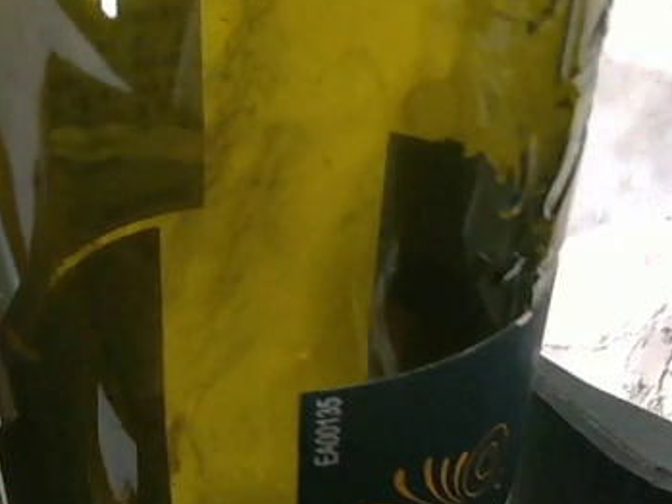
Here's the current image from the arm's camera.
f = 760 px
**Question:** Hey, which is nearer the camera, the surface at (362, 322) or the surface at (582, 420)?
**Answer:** I'd say the surface at (362, 322).

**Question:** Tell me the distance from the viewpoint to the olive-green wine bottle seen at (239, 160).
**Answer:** I'd say 65 mm.

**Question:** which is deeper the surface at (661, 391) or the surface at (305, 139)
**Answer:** The surface at (661, 391), by depth.

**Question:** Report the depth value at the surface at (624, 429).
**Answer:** Around 94 mm.

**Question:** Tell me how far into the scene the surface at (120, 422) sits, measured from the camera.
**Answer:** It's 74 mm away.

